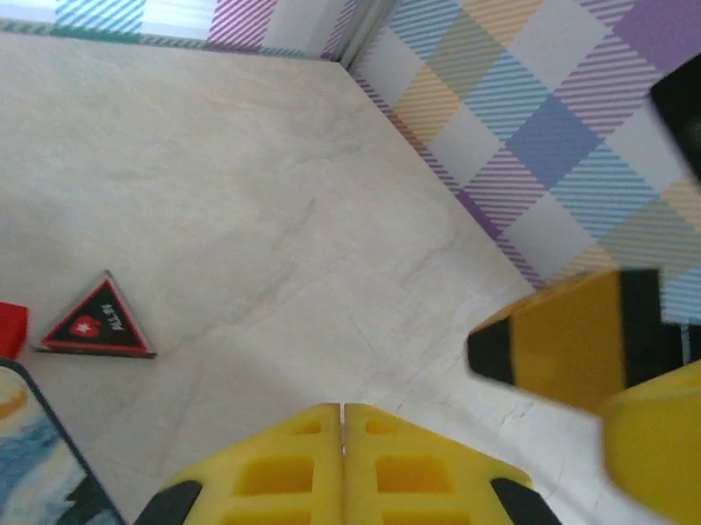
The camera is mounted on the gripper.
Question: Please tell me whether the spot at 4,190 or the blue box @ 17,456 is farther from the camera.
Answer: spot at 4,190

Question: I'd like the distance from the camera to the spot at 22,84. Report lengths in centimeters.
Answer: 37.7

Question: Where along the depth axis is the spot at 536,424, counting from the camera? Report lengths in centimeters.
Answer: 44.4

